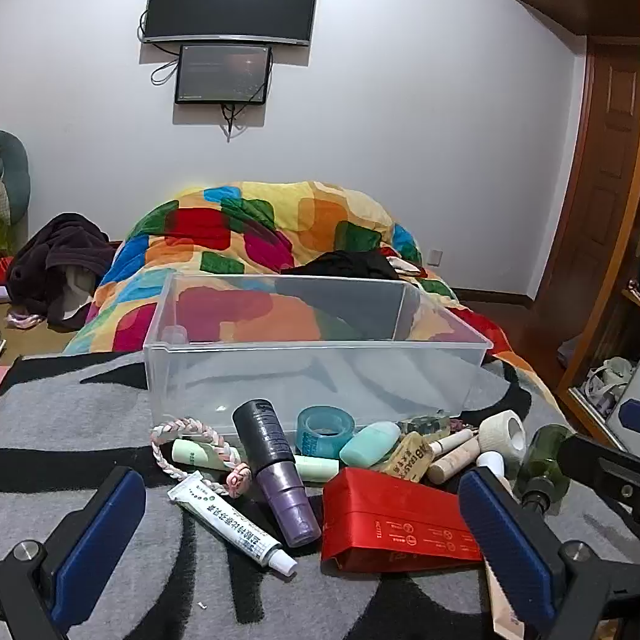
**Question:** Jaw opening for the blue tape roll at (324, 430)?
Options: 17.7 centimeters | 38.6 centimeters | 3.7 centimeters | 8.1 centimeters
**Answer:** 3.7 centimeters

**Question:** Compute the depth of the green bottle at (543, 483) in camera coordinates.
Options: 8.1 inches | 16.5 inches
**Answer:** 8.1 inches

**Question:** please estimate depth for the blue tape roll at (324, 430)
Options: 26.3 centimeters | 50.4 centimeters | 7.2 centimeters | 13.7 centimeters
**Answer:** 26.3 centimeters

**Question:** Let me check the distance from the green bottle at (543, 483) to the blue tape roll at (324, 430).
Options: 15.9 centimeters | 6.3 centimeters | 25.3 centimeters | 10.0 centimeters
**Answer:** 15.9 centimeters

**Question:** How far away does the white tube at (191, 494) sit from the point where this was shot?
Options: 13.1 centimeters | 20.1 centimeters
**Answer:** 20.1 centimeters

